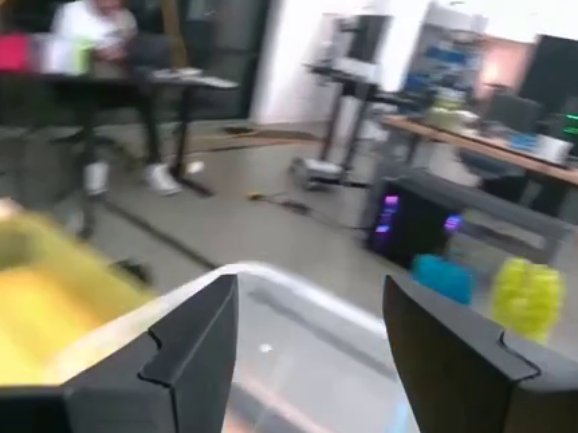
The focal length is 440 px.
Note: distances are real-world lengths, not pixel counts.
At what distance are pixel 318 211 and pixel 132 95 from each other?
150.6cm

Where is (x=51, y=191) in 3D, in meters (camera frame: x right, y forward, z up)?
(-1.071, 1.916, 0.116)

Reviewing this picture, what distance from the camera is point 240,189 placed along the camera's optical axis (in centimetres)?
326.1

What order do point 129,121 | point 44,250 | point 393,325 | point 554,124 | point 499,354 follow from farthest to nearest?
1. point 129,121
2. point 554,124
3. point 44,250
4. point 393,325
5. point 499,354

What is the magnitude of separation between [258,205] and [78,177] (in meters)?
1.21

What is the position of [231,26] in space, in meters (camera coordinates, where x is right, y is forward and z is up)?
(-0.604, 4.482, 1.982)

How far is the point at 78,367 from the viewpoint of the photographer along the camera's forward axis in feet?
0.69

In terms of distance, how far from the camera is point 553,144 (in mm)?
2430

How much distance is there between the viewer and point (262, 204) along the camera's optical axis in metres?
3.11

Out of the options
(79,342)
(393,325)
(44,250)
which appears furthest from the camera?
(44,250)

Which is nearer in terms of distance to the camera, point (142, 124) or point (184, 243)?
point (184, 243)

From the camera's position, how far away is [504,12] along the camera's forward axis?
366.9 centimetres

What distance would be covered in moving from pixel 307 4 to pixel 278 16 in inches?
13.62

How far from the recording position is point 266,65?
4.91 metres

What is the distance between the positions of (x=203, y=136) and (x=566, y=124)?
301.7 cm

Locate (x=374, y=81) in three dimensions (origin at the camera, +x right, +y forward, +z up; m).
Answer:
(0.648, 3.312, 1.030)

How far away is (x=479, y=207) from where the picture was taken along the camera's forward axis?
8.306ft

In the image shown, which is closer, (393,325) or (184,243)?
(393,325)

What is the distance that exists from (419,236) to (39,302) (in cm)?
238.4

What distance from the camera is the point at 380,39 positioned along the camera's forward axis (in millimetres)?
3196

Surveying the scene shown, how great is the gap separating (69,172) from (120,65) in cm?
84.0

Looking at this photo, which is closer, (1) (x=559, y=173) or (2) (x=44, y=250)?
(2) (x=44, y=250)

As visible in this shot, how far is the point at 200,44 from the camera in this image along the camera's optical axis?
427.0 cm
